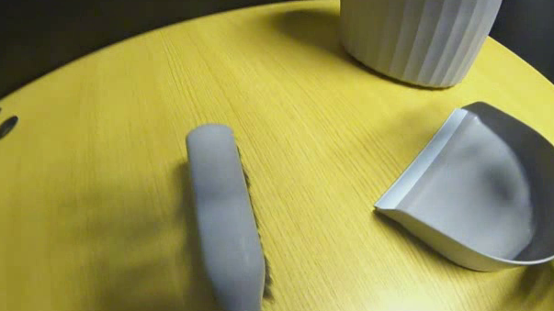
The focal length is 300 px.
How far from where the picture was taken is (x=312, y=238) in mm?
197

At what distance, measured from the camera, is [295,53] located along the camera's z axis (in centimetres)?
35.2

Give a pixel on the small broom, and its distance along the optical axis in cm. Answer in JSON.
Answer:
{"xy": [226, 209], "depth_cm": 15.2}

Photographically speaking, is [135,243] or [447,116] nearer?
[135,243]

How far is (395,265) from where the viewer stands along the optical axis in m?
0.18

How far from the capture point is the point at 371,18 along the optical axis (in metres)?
0.28

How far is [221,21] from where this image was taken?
1.365ft

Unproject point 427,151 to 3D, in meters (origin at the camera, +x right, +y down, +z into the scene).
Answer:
(0.139, -0.010, 0.247)

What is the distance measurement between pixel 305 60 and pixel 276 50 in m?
0.04

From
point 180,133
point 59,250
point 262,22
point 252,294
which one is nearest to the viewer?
point 252,294

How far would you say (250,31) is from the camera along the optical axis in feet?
1.28

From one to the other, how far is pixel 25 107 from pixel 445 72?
54.2 centimetres

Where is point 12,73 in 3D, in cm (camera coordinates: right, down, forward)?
(-38.7, -17.3, 29.7)

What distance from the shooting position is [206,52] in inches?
13.96

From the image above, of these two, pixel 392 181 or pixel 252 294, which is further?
pixel 392 181

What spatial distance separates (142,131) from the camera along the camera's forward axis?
263 mm

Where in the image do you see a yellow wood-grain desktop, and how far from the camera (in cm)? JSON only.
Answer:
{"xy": [94, 237], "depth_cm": 19.0}

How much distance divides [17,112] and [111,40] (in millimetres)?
188

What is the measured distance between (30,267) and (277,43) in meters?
0.40
